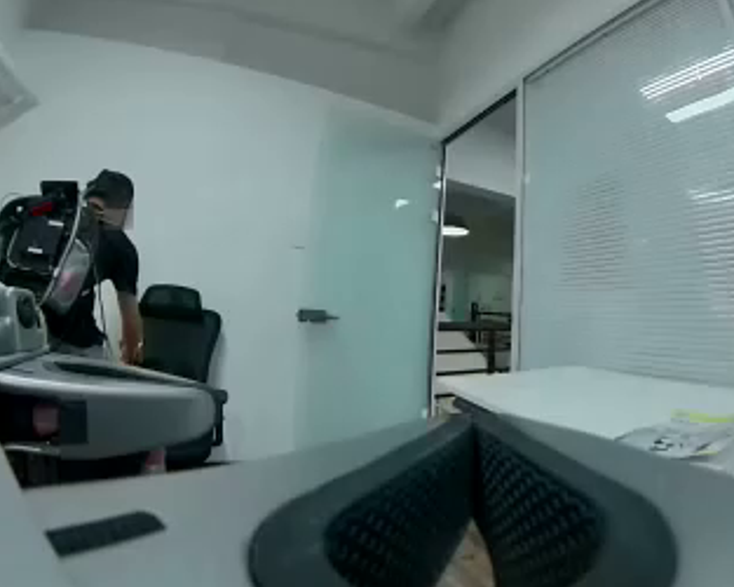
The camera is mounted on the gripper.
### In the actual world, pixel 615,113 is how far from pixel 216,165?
roughly 2.08 meters

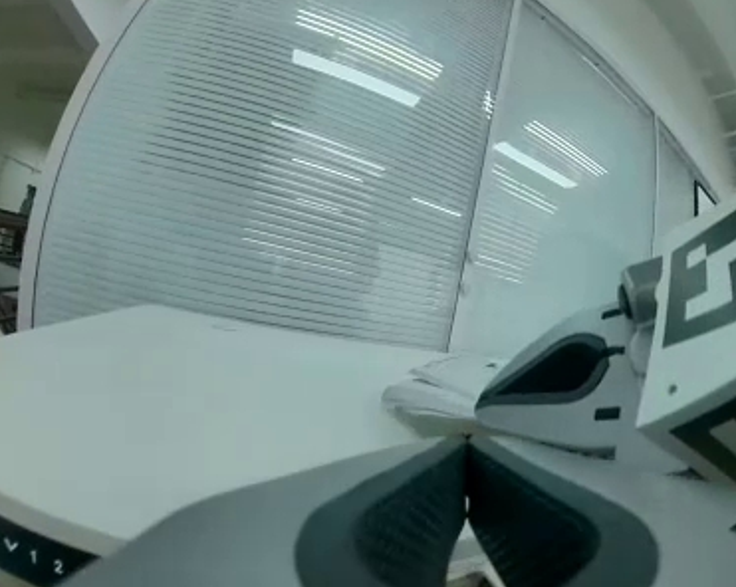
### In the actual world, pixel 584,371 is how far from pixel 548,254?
roughly 0.90 meters

